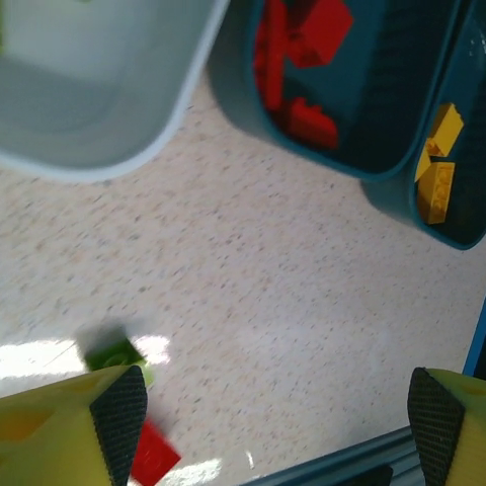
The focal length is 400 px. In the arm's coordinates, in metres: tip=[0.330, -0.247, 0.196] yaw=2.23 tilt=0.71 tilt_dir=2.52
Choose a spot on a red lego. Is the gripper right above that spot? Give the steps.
Red lego: pixel (319, 24)
Going straight down, the gripper lands at: (80, 232)
Error right in the image ≈ 0.151 m
Error up in the image ≈ 0.123 m
Image right, in the arm's axes = (cos(yaw), sin(yaw)) = (cos(2.23), sin(2.23)) = (-0.612, 0.790)
Image up, in the arm's axes = (-sin(yaw), cos(yaw)) = (-0.790, -0.612)
Move = error right · image right + error up · image up = 0.151 · (-0.612, 0.790) + 0.123 · (-0.790, -0.612) = (-0.190, 0.044) m
New position = tip + move = (0.330, -0.247) + (-0.190, 0.044) = (0.140, -0.203) m
Distance to move = √((-0.190)² + 0.044²) = 0.195 m
Lined up (within 0.02 m)? 0.195 ≥ 0.02, so no
